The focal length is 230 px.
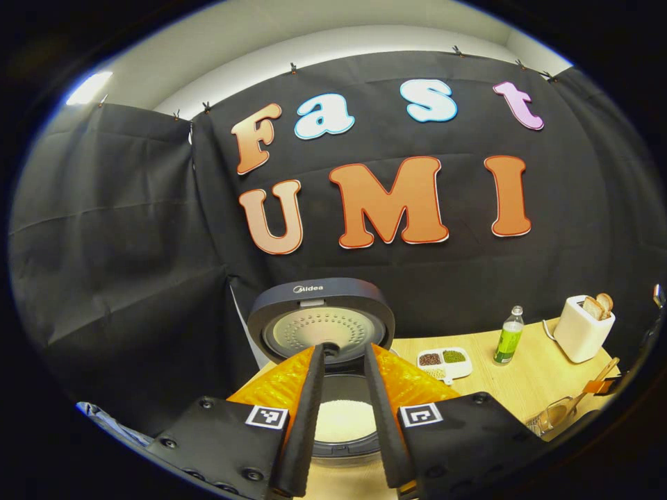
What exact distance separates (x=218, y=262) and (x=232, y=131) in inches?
30.16

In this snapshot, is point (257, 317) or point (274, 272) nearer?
point (257, 317)

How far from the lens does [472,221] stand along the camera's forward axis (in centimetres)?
59.4

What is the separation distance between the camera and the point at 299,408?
7.1 cm

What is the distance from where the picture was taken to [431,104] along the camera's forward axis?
0.542m

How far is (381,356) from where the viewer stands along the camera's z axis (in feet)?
0.407

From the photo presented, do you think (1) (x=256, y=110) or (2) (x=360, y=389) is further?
(1) (x=256, y=110)

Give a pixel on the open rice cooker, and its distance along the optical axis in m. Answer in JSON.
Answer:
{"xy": [337, 416], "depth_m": 0.364}

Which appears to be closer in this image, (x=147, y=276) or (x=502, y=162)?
(x=502, y=162)

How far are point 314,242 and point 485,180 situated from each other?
650 millimetres

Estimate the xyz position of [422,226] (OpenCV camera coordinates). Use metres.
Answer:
(0.276, -0.085, 0.649)

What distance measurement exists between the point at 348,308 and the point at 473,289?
57.7 centimetres

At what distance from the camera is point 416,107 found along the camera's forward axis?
56.6cm

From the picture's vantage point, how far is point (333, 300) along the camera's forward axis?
0.266m

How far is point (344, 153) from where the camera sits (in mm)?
698

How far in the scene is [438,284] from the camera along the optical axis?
0.681 meters

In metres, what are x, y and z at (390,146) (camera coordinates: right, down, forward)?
(0.183, -0.385, 0.634)

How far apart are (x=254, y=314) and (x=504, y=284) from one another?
0.747 m
